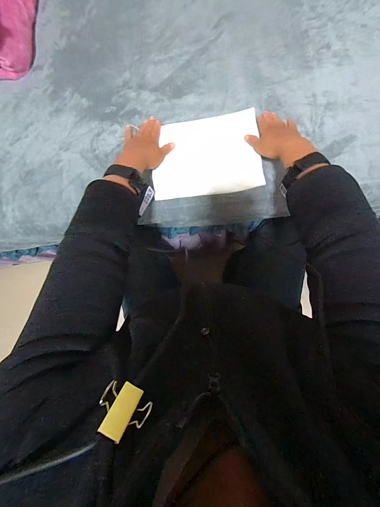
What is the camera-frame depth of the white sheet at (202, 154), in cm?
48.5
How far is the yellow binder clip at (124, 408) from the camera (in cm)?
15.6
